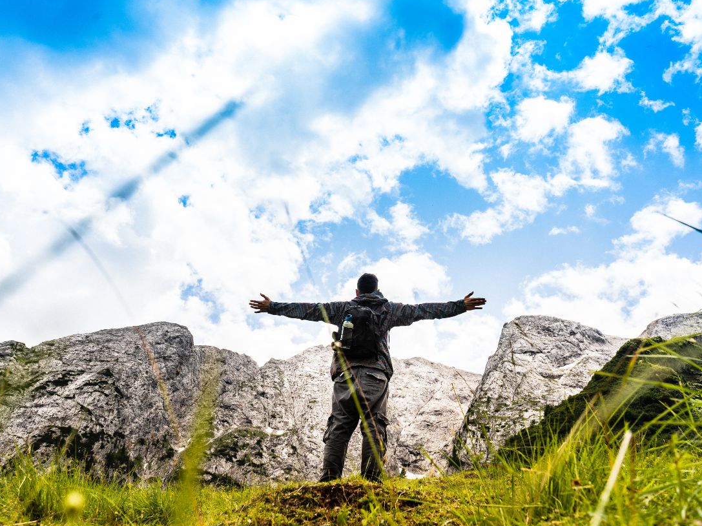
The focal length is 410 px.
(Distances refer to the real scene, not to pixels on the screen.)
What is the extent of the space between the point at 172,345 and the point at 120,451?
15.0 ft

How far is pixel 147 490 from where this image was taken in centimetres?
486

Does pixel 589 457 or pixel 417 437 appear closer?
pixel 589 457

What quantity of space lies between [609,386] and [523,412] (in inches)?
83.0

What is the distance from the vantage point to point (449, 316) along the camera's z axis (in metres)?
7.39

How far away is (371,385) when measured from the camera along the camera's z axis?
20.8 ft

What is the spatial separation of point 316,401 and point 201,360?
500 cm

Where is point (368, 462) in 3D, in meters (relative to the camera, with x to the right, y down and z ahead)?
(0.22, 2.40, 4.97)

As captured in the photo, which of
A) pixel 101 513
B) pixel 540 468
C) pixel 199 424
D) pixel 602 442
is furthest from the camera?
pixel 101 513

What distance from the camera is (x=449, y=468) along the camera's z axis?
10.5 metres

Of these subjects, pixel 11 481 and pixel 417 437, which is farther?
pixel 417 437

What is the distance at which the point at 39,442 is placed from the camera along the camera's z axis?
10388mm

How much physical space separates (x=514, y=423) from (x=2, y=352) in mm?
15064

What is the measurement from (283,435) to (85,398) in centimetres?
618

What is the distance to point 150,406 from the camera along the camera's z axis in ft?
43.5

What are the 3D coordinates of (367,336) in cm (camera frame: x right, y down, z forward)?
(28, 119, 658)

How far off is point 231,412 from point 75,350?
546 cm

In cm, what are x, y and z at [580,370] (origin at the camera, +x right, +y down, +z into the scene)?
(678, 320, 1193)

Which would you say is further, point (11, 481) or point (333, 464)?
point (333, 464)

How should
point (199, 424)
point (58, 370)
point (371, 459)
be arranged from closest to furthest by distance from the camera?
point (199, 424) < point (371, 459) < point (58, 370)

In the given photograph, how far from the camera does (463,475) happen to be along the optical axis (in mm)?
5710

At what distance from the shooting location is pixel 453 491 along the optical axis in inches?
116

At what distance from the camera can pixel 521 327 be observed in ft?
49.8
